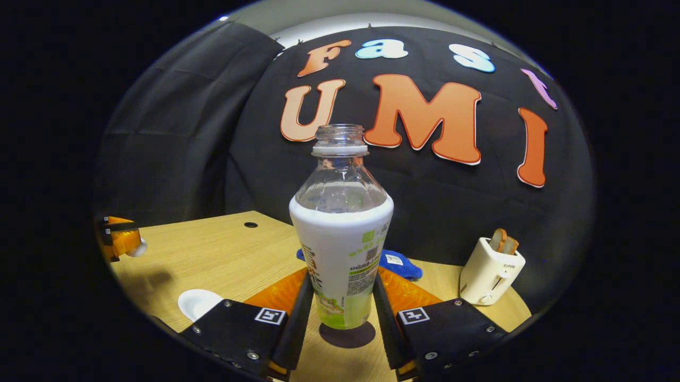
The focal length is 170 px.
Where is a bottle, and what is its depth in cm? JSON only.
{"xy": [341, 206], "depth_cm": 7.5}
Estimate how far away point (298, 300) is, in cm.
8.7
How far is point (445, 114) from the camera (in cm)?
30.3
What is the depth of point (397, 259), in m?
0.325
